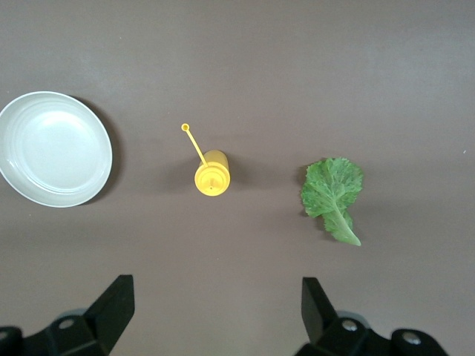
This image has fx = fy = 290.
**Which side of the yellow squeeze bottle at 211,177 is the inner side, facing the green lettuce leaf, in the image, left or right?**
right

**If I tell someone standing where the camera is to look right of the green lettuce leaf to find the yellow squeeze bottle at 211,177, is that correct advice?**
no

